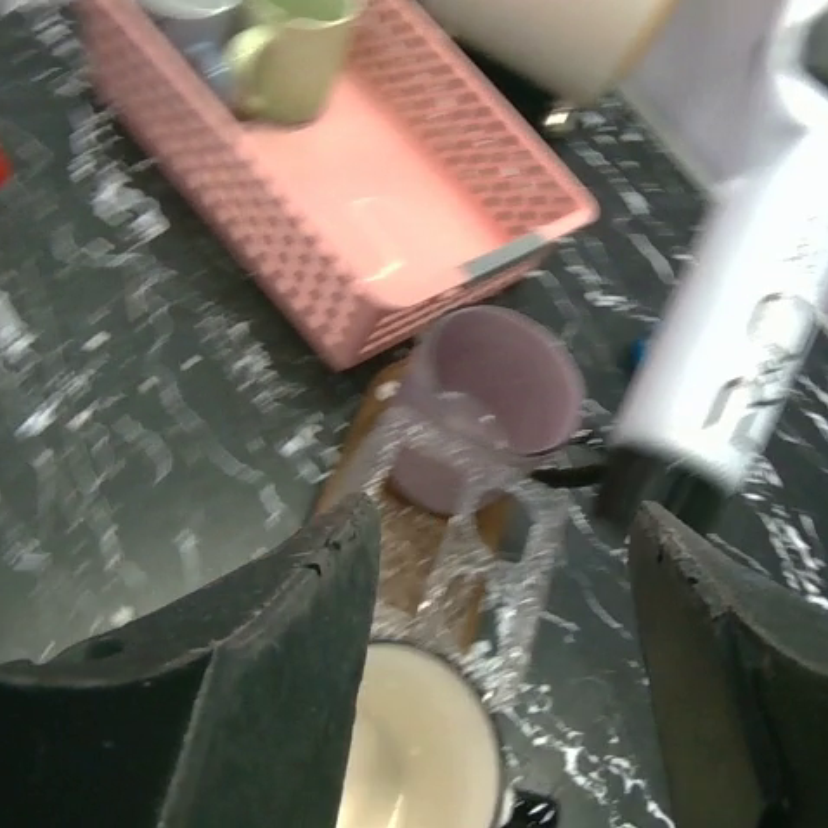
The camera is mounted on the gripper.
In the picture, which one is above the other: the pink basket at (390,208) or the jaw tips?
In the picture, the pink basket at (390,208) is above the jaw tips.
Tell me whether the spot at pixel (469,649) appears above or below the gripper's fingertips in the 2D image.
In the 2D image, the spot at pixel (469,649) is below the gripper's fingertips.
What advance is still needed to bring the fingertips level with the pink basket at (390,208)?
About 390 mm along the axis.
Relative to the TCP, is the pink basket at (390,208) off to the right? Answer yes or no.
no
